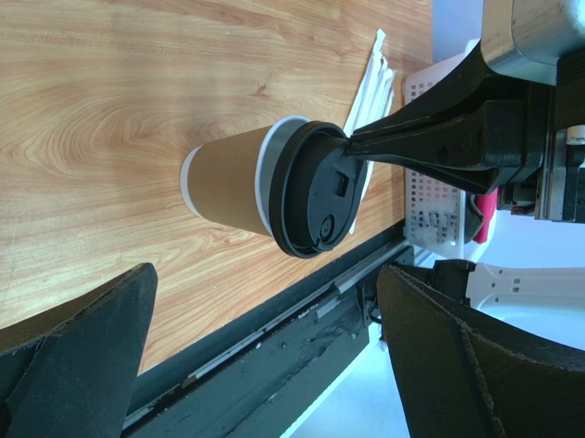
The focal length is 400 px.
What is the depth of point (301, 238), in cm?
23.9
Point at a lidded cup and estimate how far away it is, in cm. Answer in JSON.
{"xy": [230, 183], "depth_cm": 25.9}
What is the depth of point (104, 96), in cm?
25.6
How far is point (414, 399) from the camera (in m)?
0.109
